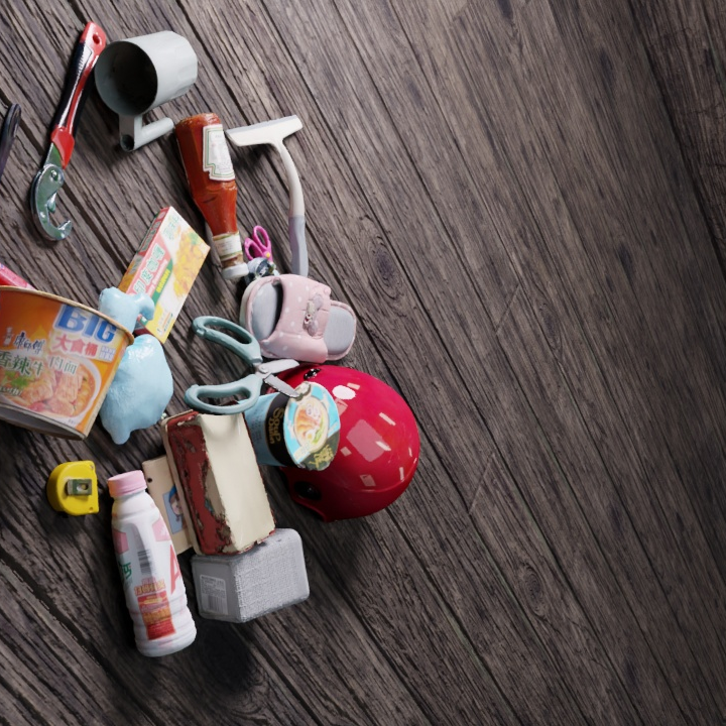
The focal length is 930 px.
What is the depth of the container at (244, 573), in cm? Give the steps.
Edges: (195, 595), (304, 559)
True size ≈ 13.9 cm
Apparent size = √((304 − 195)² + (595 − 559)²) = 115 px
Depth = focal length × true size ÷ apparent size = 930 × 13.9 ÷ 115 = 112.4 cm
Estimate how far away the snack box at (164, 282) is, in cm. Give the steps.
Edges: (193, 228), (144, 326)
True size ≈ 13.0 cm
Apparent size = √((193 − 144)² + (326 − 228)²) = 110 px
Depth = focal length × true size ÷ apparent size = 930 × 13.0 ÷ 110 = 109.9 cm
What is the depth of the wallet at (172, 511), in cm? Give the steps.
Edges: (153, 459), (185, 551)
True size ≈ 11.6 cm
Apparent size = √((185 − 153)² + (551 − 459)²) = 97 px
Depth = focal length × true size ÷ apparent size = 930 × 11.6 ÷ 97 = 111.2 cm
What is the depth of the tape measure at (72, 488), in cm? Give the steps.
Edges: (72, 461), (72, 516)
True size ≈ 5.8 cm
Apparent size = 516 − 461 = 55 px
Depth = focal length × true size ÷ apparent size = 930 × 5.8 ÷ 55 = 98.1 cm
